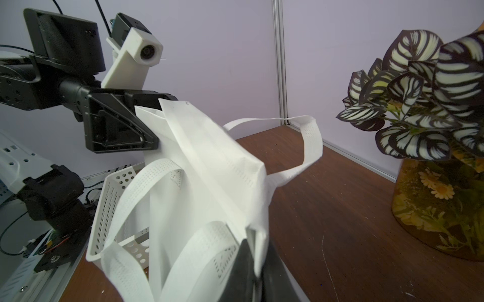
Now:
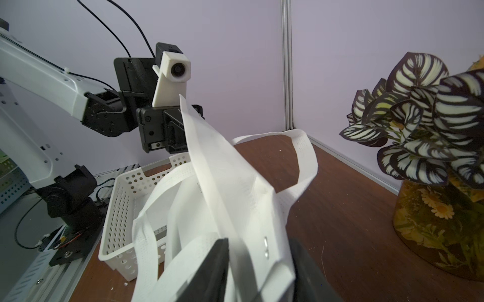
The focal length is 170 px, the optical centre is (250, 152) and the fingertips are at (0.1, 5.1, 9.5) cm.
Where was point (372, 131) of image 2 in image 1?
[369, 110]
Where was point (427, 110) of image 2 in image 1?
[426, 85]
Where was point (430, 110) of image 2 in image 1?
[429, 85]
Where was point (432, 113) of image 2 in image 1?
[431, 87]
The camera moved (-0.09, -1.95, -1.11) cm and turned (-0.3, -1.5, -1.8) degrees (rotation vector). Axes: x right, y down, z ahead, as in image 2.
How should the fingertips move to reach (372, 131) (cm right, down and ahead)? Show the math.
Same point in image 1: (369, 110)
Lens distortion: small, but non-square pixels can throw off triangulation
Estimated depth ~ 22.1 cm
Right of the camera = (x - centre x) * depth / focal length = (372 - 250) * 22.1 / 170 = 15.9 cm
Down from the camera = (y - centre y) * depth / focal length = (131 - 152) * 22.1 / 170 = -2.7 cm
From the fingertips = (right, down, depth) - fingertips = (15.9, -2.7, 22.1) - (0.1, 5.1, 9.5) = (15.8, -7.8, 12.6) cm
Between the fingers? no
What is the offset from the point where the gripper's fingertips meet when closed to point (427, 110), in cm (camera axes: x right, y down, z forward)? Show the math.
Same point in image 1: (426, 85)
Lens distortion: small
Without the rotation = (426, 85) rotated by (0.3, 1.5, 1.8) degrees = (438, 88)
Disparity in y = 88 - 110 = -22 px
Pixels from centre = 88 - 152 = -64 px
Depth = (focal length * move down - pixels from centre * move ahead) / disparity = (170 * (-1.95) - (-64) * (-1.11)) / (-22) = (-331.5 - 71.04) / (-22) = -402.54 / (-22) = 18.3 cm
Right of the camera ~ 19.1 cm
Down from the camera ~ -4.3 cm
From the fingertips = (right, down, depth) - fingertips = (19.1, -4.3, 18.3) - (0.1, 5.1, 9.5) = (19.0, -9.4, 8.8) cm
Between the fingers? no
